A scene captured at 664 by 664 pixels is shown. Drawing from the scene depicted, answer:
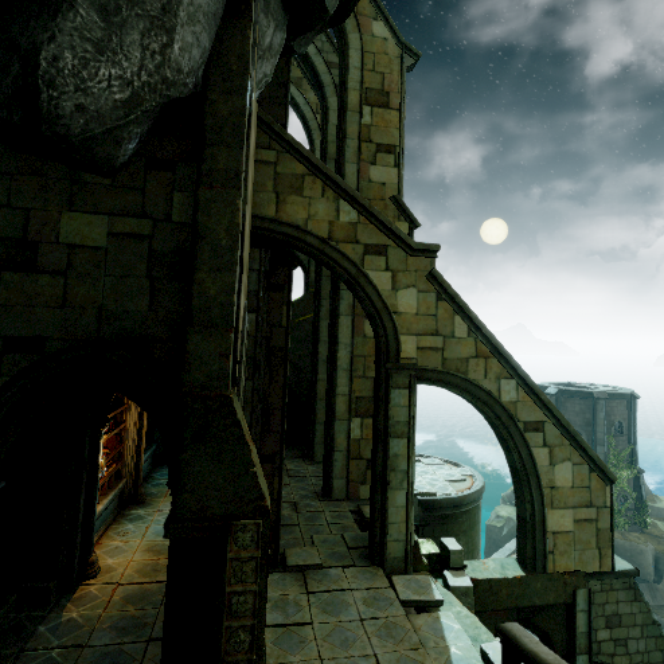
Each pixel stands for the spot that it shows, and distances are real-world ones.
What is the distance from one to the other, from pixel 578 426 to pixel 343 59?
31469mm

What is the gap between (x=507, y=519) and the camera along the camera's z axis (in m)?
35.1

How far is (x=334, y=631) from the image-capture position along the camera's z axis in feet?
26.7

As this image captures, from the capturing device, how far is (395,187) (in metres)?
14.7

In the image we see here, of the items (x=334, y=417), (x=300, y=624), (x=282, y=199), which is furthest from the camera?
(x=334, y=417)

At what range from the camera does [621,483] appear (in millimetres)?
32324

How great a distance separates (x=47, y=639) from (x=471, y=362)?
9.70m

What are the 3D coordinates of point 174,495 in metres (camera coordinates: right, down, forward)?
(-1.91, 1.95, 5.45)

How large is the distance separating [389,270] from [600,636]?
10.5 meters

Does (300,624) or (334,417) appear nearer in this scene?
(300,624)

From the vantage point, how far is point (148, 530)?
11.9m

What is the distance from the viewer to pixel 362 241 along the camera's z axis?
1013cm

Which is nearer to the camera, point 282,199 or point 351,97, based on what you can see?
point 282,199

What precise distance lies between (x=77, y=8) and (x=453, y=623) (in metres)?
11.1

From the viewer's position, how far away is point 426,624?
847 centimetres

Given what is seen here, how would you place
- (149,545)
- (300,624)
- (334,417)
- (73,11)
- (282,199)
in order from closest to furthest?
(73,11) < (300,624) < (282,199) < (149,545) < (334,417)

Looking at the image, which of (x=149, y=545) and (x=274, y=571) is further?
(x=149, y=545)

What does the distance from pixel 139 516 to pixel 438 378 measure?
9181mm

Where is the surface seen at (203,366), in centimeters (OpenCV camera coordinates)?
(-162, 41, 556)

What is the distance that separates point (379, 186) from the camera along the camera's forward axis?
14.6 metres

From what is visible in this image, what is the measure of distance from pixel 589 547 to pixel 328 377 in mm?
8319

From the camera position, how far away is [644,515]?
107 feet

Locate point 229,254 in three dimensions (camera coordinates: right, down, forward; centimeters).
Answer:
(-135, -104, 564)
